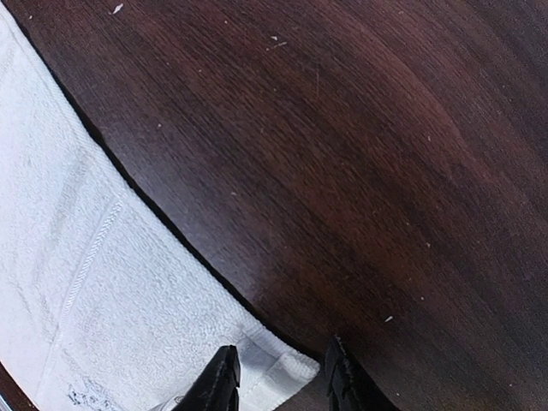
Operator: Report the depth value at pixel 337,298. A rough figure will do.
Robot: 4 inches
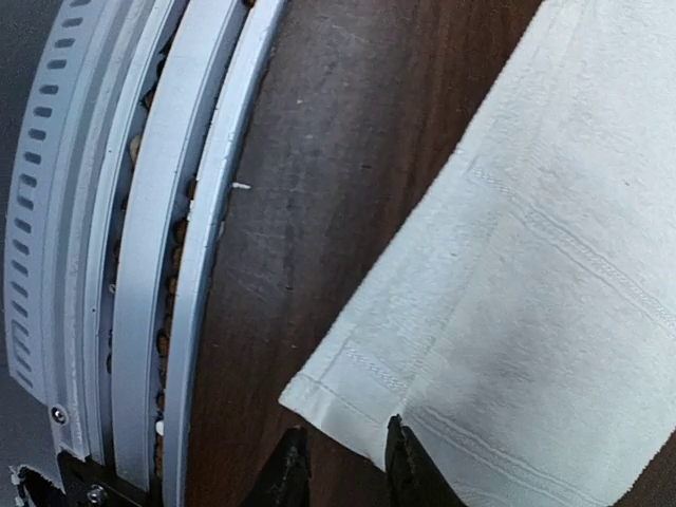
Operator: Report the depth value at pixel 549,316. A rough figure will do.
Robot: 4 inches
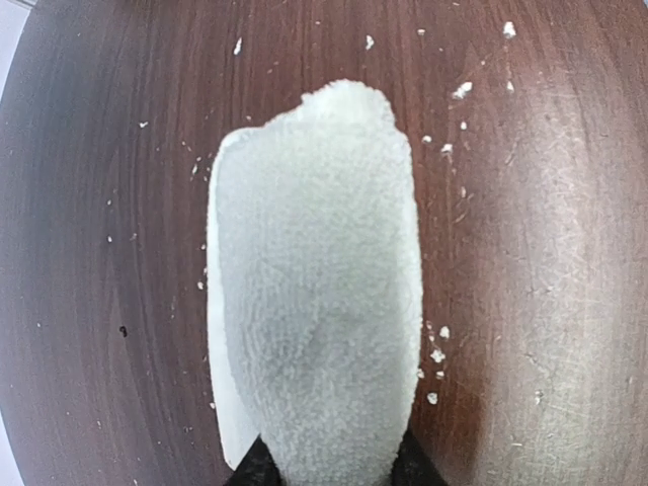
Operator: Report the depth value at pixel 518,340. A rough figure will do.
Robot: 4 inches
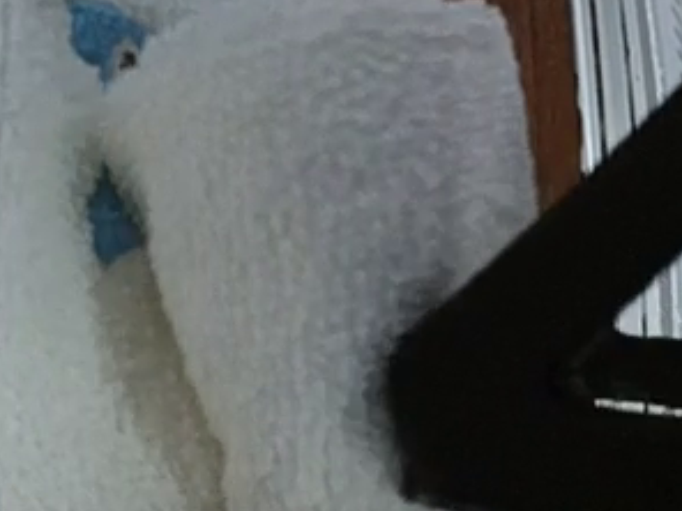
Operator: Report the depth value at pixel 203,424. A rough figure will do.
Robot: 4 inches
